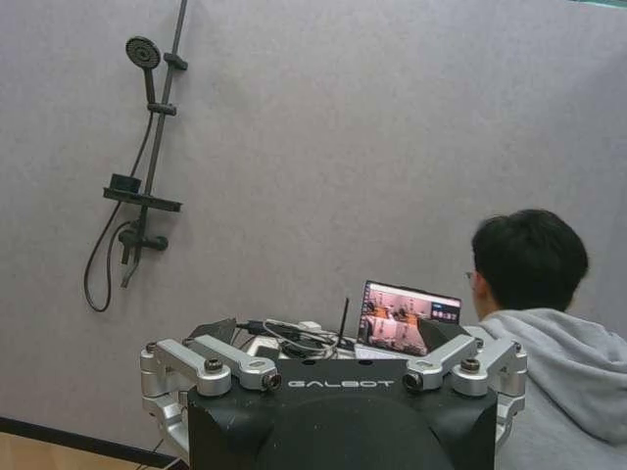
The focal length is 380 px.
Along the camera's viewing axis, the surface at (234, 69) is 1.544 m out.
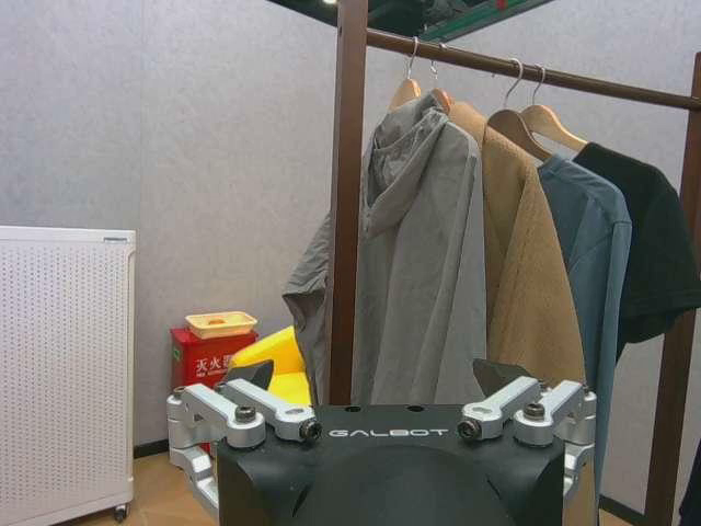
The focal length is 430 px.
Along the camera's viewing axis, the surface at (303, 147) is 2.284 m out.
